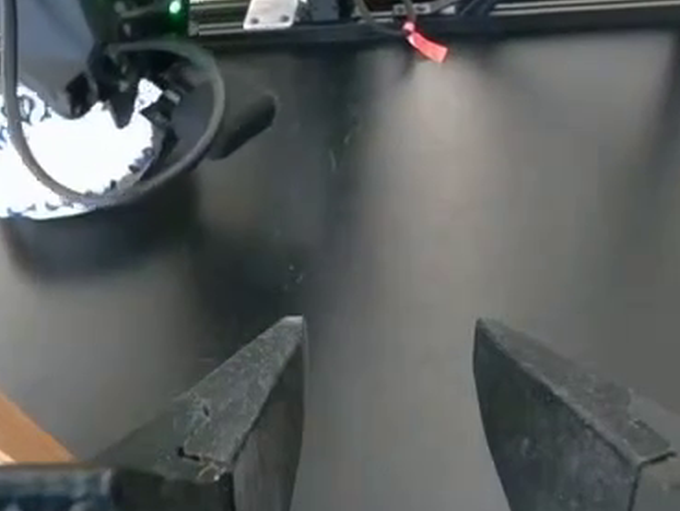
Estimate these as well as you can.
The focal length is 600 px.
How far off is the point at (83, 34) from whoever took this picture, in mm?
Roughly 279 mm.

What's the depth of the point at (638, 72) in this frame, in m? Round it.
Roughly 0.51 m.

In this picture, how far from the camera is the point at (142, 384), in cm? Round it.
Roughly 36 cm.

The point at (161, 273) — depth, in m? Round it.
Roughly 0.42 m.

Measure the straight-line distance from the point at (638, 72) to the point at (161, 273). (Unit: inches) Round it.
Roughly 17 in.

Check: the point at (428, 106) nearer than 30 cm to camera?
Nope.

